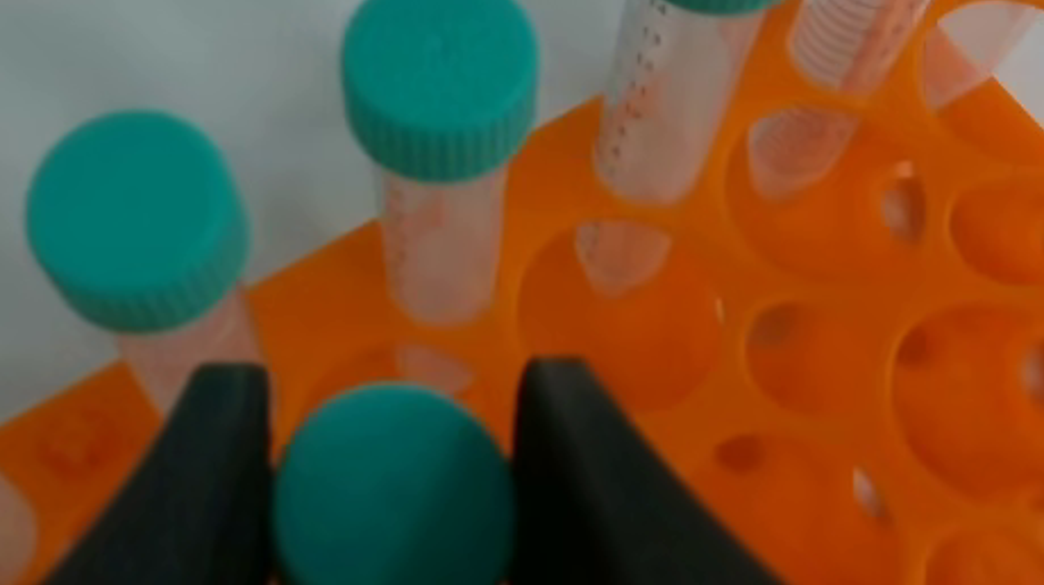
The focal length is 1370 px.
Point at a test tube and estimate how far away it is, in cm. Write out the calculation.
Pixel: (393, 515)
Edges: (271, 522), (514, 522)
Size in pixels = 514 - 271 = 243 px
Real size ≈ 1.9 cm
Distance = focal length * real size / size in pixels = 1370 * 1.9 / 243 = 10.7 cm
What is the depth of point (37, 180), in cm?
14.2
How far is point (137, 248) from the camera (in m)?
0.14
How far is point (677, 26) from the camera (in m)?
0.16
